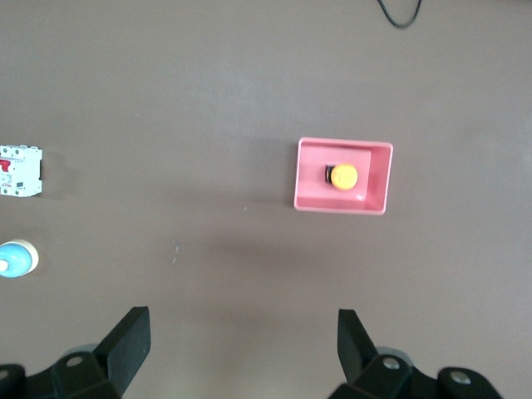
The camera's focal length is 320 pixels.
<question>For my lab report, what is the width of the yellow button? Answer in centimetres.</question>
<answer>4.1cm</answer>
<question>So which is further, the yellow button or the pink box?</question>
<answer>the pink box</answer>
